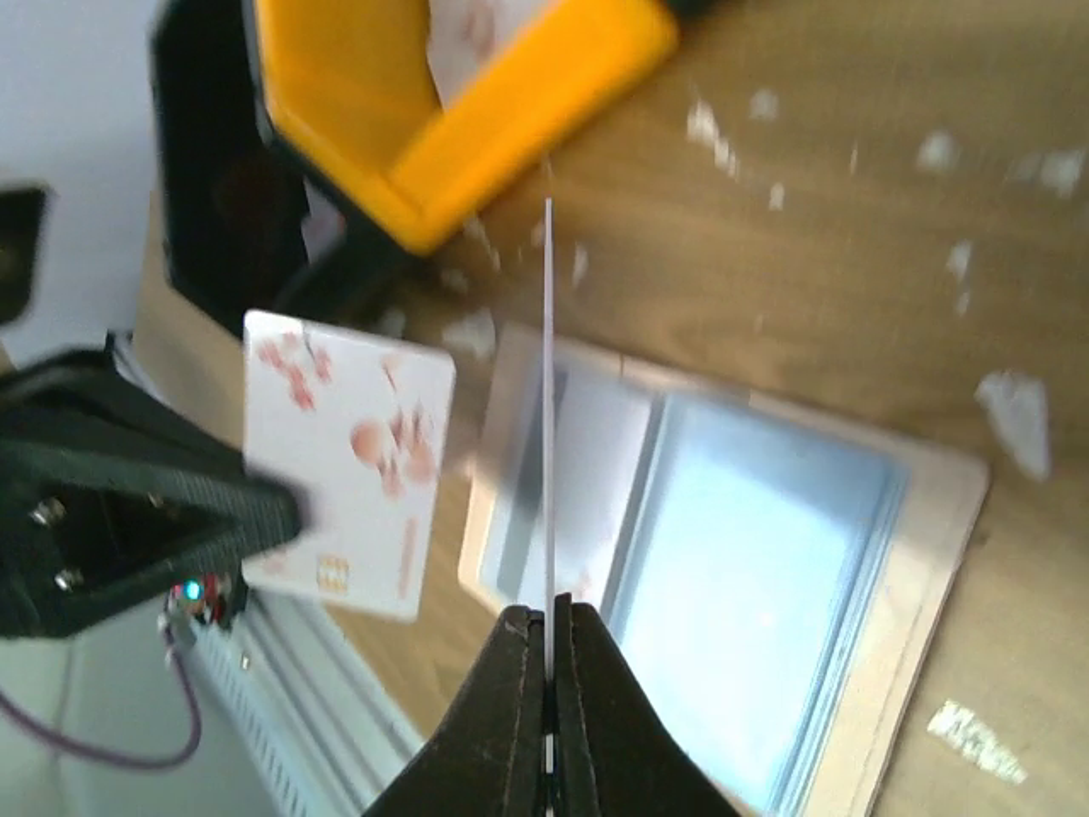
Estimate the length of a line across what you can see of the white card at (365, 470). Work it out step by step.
Real size ≈ 5.5 cm
Endpoints: (243, 451), (436, 482)
Apparent size = √((436 - 243)² + (482 - 451)²) = 195 px
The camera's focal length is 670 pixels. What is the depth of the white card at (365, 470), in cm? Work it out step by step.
Distance = focal length × real size / apparent size = 670 × 5.5 / 195 = 18.9 cm
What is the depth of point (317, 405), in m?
0.17
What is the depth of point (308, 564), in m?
0.19
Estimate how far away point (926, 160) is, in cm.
15.3
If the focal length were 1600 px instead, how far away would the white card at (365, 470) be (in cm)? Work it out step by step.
Distance = focal length × real size / apparent size = 1600 × 5.5 / 195 = 45.1 cm
